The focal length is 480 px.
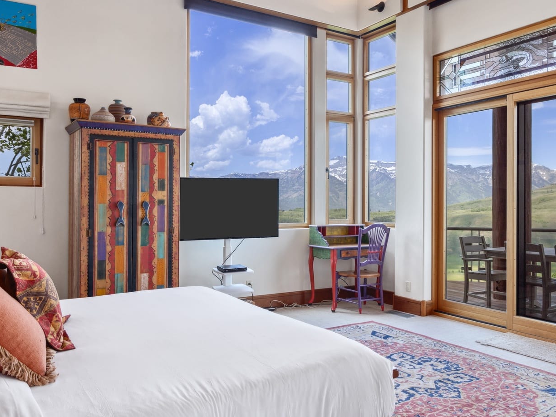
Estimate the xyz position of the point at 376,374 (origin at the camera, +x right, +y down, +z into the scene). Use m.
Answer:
(0.38, 0.64, 1.86)

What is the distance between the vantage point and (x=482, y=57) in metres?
4.48

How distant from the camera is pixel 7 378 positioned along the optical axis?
142 centimetres

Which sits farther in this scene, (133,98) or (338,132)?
(338,132)

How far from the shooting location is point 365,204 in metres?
5.77

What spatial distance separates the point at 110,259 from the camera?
150 inches

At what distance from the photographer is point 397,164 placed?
5.17 metres

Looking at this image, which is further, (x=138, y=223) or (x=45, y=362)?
(x=138, y=223)

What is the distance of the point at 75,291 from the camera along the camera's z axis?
147 inches

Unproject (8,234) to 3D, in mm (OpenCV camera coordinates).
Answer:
(-2162, 207, 3840)

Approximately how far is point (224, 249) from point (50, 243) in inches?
59.7

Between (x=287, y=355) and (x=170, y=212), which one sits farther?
(x=170, y=212)

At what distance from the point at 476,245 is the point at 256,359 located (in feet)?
11.4

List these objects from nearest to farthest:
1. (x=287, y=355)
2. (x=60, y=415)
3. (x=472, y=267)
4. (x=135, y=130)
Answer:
(x=60, y=415)
(x=287, y=355)
(x=135, y=130)
(x=472, y=267)

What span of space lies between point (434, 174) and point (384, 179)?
78cm

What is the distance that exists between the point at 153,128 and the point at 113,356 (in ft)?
8.39

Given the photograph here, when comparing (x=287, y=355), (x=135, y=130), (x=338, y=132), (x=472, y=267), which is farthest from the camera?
(x=338, y=132)

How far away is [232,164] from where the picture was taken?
5037mm

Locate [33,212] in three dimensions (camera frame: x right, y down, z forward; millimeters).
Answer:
(-2011, 29, 3926)

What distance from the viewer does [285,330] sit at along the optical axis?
2097 millimetres

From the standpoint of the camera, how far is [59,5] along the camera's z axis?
401 cm

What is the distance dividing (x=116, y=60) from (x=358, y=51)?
2.93 meters

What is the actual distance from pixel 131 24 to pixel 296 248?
9.26 ft
